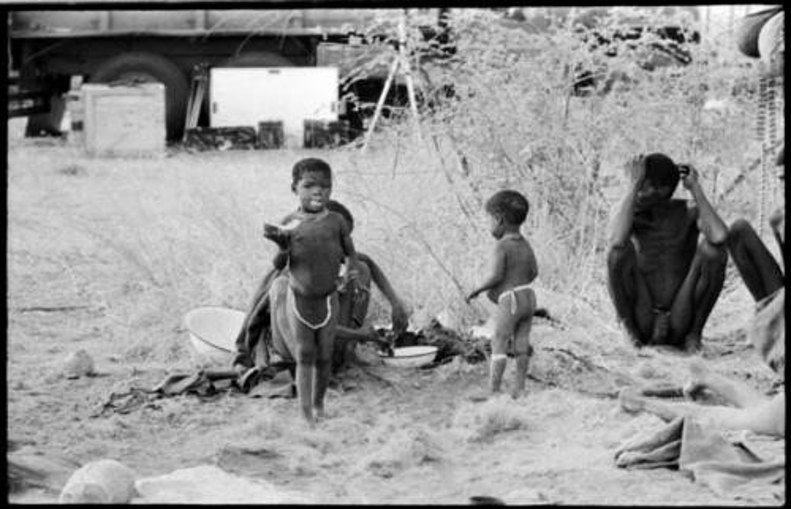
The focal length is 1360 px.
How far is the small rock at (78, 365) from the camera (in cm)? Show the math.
Opposite edges: (62, 365), (95, 365)
Actual size ~ 15.3 cm
Size in pixels = 95 - 62 = 33 px
Depth = focal length * actual size / size in pixels = 1360 * 15.3 / 33 = 630.5 cm
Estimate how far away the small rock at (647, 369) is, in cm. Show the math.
Opposite edges: (635, 370), (657, 370)
Actual size ~ 9.8 cm
Size in pixels = 657 - 635 = 22 px
Depth = focal length * actual size / size in pixels = 1360 * 9.8 / 22 = 605.8 cm
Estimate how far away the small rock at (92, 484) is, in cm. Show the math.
Opposite edges: (59, 492), (137, 492)
Actual size ~ 22.6 cm
Size in pixels = 137 - 59 = 78 px
Depth = focal length * actual size / size in pixels = 1360 * 22.6 / 78 = 394.1 cm
